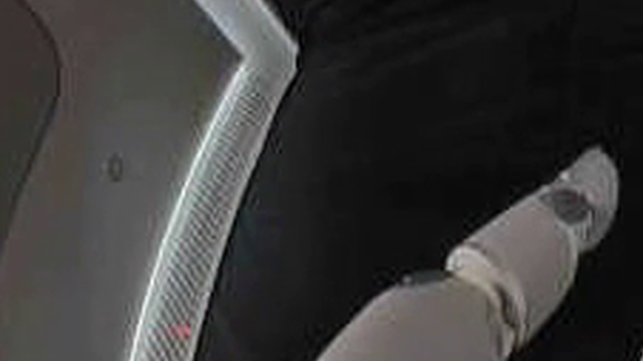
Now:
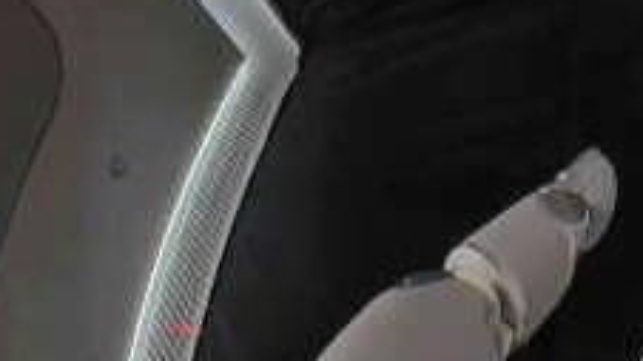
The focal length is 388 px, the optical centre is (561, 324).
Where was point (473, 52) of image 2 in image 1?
[472, 51]
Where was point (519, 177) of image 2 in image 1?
[519, 176]
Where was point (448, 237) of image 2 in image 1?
[448, 237]
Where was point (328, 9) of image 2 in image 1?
[327, 9]
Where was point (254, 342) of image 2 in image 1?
[254, 343]
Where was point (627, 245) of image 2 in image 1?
[627, 244]
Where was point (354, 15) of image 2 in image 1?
[353, 15]
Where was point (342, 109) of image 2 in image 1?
[342, 109]
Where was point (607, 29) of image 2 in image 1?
[606, 27]
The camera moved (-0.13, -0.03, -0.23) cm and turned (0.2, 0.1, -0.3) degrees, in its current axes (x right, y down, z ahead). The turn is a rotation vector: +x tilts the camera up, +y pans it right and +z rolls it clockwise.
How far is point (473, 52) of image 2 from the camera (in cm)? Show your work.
In image 1: (472, 51)
Lens distortion: too large to triangulate
Depth by eye ≈ 100.9 cm
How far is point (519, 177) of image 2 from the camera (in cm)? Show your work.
In image 1: (519, 176)
Lens distortion: too large to triangulate
Depth by eye ≈ 85.6 cm
